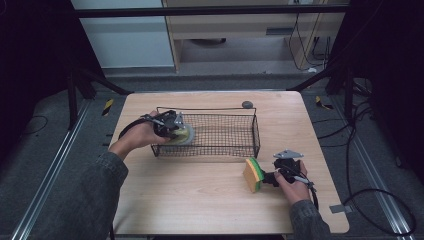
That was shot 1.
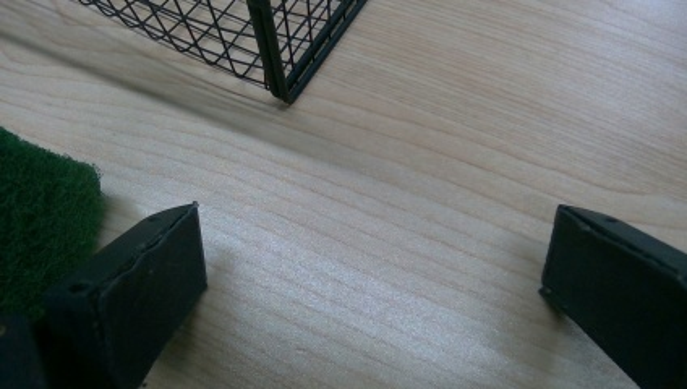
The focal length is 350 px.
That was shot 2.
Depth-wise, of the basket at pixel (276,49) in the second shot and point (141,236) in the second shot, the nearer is point (141,236) in the second shot.
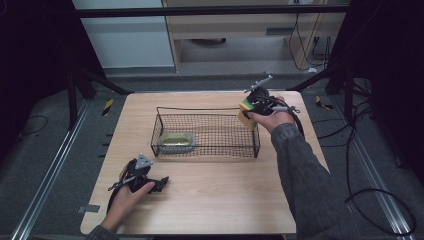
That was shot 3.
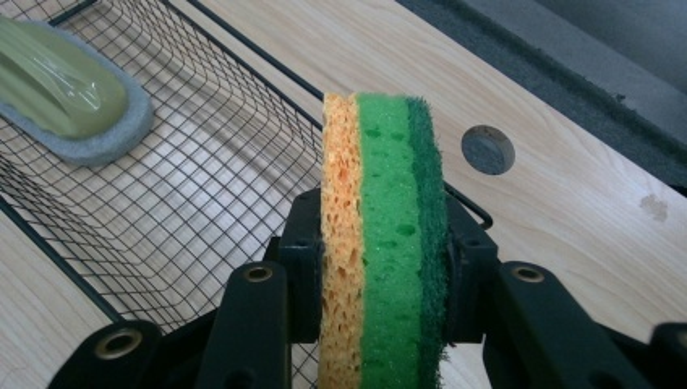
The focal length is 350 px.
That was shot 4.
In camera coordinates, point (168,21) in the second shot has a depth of fourteen centimetres.
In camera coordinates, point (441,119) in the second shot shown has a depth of twelve centimetres.
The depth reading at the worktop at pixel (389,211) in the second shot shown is eleven centimetres.
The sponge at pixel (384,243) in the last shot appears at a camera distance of eight centimetres.
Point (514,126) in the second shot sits twelve centimetres from the camera.
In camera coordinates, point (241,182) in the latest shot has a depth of twenty-seven centimetres.
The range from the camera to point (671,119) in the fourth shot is one hundred eight centimetres.
